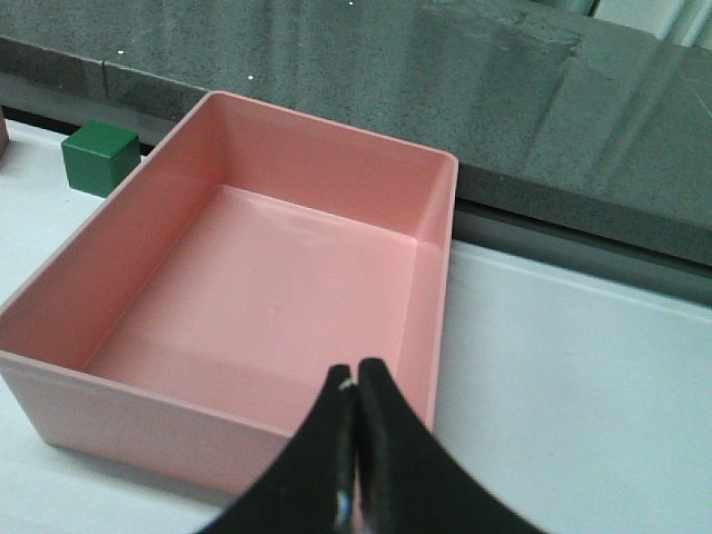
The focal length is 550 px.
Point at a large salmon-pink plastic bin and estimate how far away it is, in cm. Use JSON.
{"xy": [267, 289], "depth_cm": 47.0}
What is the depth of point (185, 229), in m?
0.504
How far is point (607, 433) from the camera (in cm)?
43.6
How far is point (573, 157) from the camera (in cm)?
56.9
